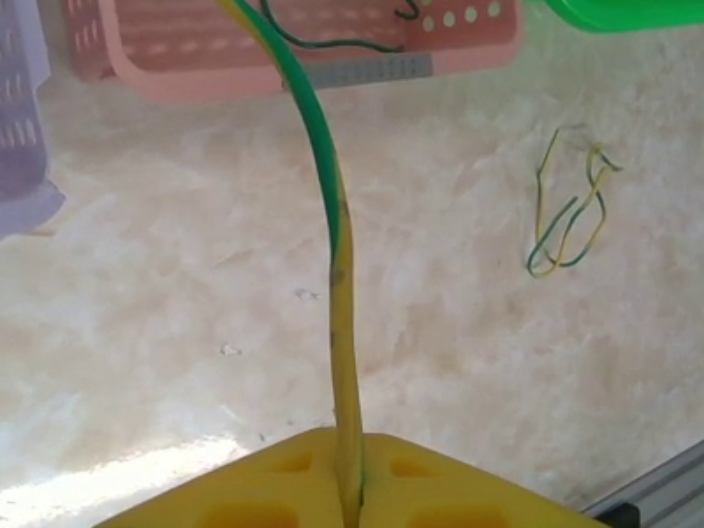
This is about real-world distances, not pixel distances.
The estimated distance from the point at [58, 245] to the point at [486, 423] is 30.4 centimetres.
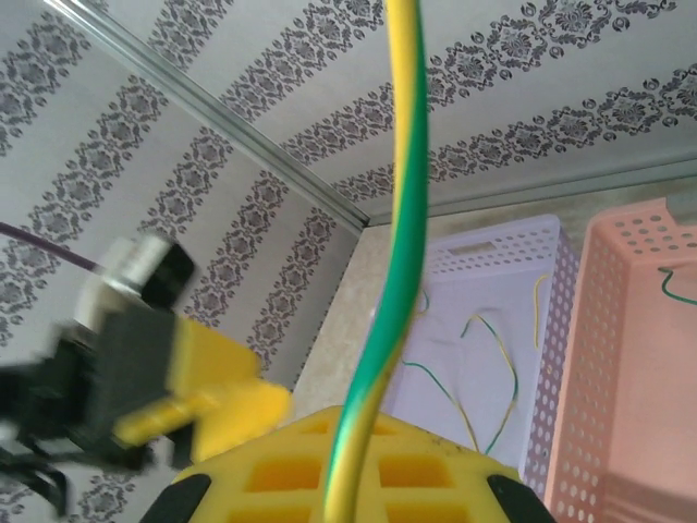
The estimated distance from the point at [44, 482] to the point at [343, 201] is 76.0 centimetres.
